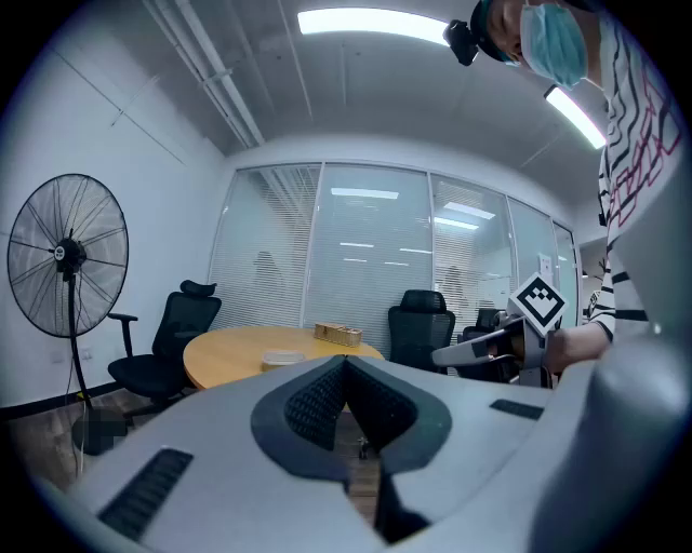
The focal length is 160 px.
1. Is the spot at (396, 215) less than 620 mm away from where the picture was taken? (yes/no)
no
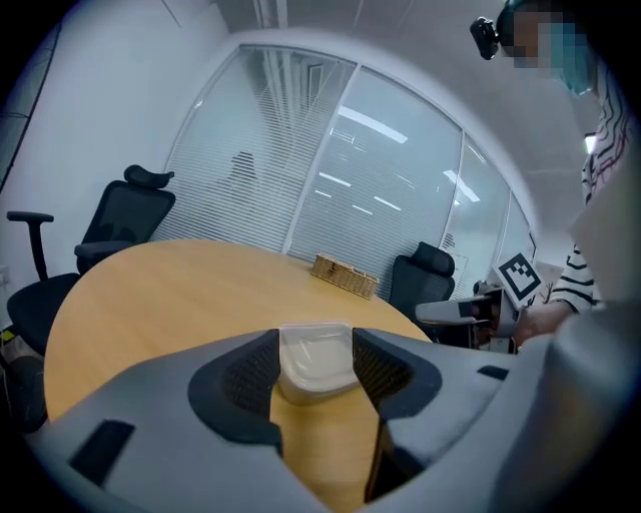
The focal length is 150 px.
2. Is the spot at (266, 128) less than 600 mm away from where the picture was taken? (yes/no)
no
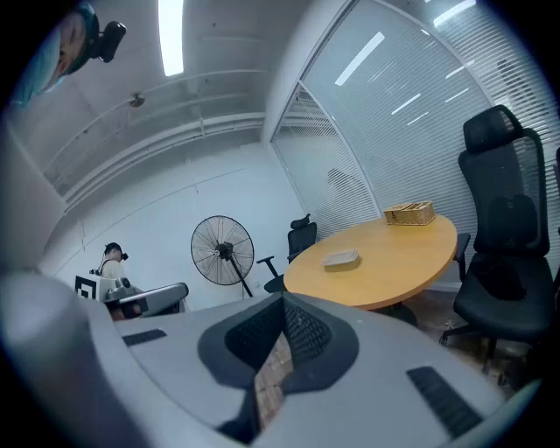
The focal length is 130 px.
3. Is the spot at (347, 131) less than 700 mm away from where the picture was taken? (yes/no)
no
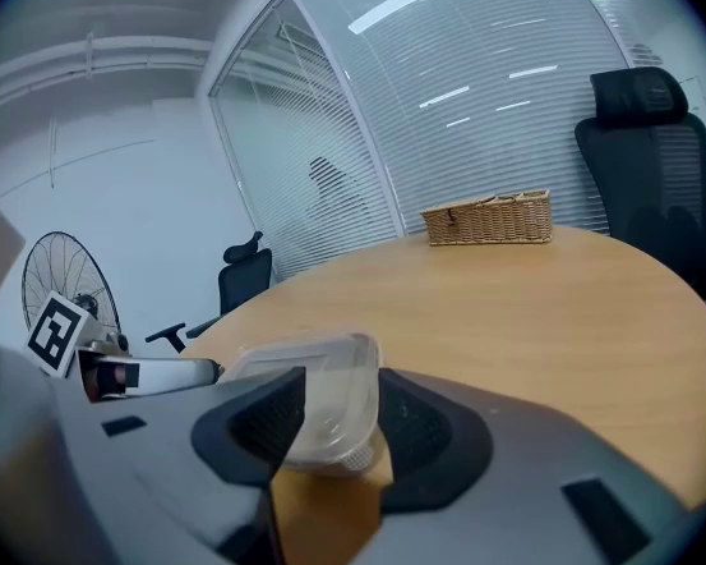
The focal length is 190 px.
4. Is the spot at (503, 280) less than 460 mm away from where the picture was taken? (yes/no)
yes
